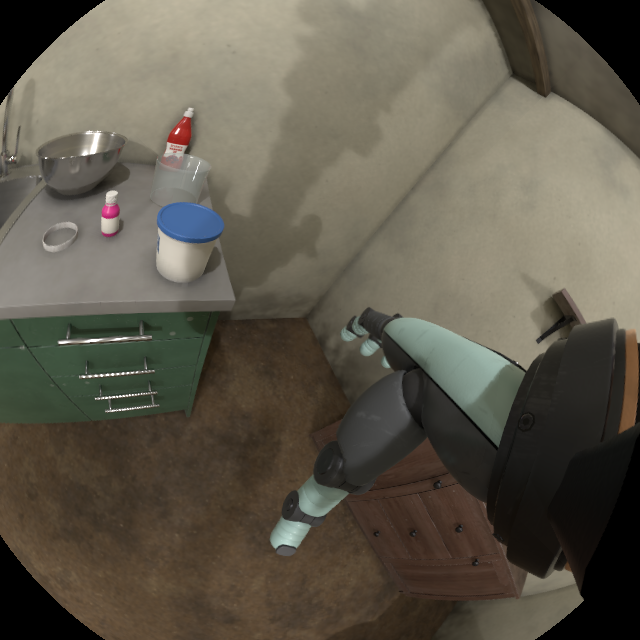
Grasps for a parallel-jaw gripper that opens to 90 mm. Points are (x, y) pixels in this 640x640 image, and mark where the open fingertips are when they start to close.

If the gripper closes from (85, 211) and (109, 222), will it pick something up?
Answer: No

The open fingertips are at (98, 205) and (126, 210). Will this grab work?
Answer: Yes

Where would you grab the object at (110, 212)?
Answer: [[99, 203], [121, 215]]

